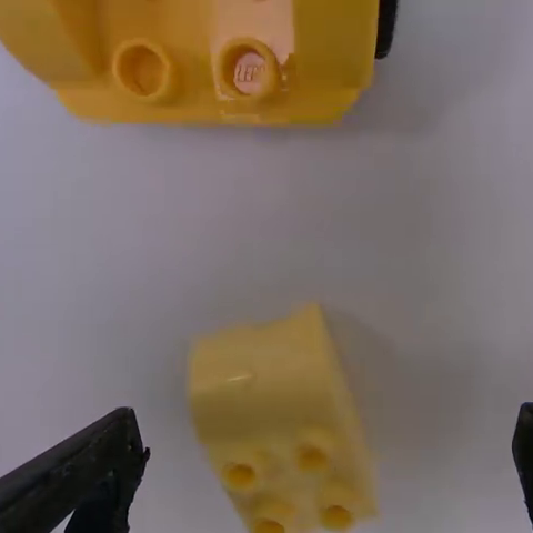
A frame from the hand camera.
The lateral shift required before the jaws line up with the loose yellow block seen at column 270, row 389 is 1.2 centimetres to the left.
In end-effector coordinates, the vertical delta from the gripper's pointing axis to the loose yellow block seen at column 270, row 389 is 1.4 centimetres up.
